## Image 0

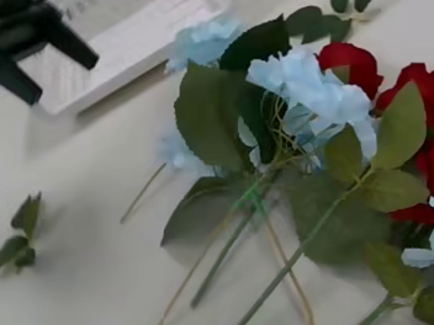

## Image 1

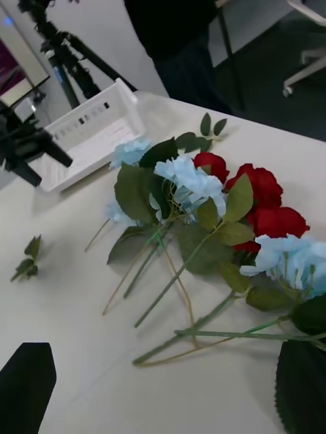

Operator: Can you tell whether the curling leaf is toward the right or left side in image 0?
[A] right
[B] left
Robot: A
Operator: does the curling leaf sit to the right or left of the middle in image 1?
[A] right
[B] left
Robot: A
